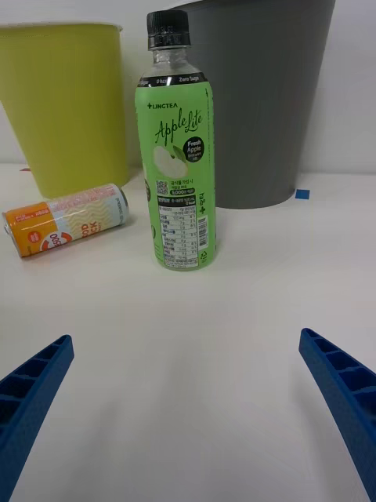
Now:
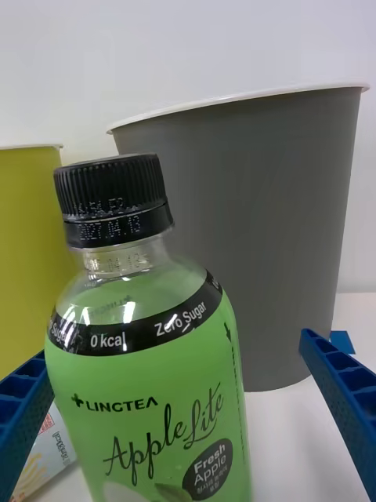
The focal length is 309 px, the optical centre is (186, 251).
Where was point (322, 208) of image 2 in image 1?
[289, 78]
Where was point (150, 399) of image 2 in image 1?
[175, 104]
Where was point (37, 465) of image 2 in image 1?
[108, 211]
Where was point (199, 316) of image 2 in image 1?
[195, 80]
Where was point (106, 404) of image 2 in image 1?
[159, 105]
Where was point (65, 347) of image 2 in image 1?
[146, 85]
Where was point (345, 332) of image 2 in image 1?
[308, 191]
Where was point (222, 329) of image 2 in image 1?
[204, 89]
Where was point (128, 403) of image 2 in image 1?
[167, 104]
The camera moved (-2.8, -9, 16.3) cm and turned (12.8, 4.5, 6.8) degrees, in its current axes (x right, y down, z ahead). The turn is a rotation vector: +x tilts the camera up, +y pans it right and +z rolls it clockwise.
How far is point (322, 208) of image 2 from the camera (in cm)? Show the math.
Same point in image 1: (289, 78)
Lens distortion: small
With the camera's turn undone = (289, 78) rotated by (-12.8, -4.5, -6.8) degrees = (240, 154)
Parallax in x = 240 - 322 = -82 px
Pixels from centre = 240 - 186 = 54 px
Depth = (focal length × move right - pixels from centre × move ahead) / parallax = (309 × (-2.8) - 54 × 16.3) / (-82) = (-865.2 - 880.2) / (-82) = -1745.4 / (-82) = 21.3 cm
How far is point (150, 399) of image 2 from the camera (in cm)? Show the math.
Same point in image 1: (175, 104)
Lens distortion: small
With the camera's turn undone = (175, 104) rotated by (-12.8, -4.5, -6.8) degrees = (140, 184)
Parallax in y = 184 - 399 = -215 px
Pixels from centre = 184 - 251 = -67 px
Depth = (focal length × move down - pixels from centre × move ahead) / parallax = (309 × (-9) - (-67) × 16.3) / (-215) = (-2781 - (-1092.1)) / (-215) = -1688.9 / (-215) = 7.9 cm
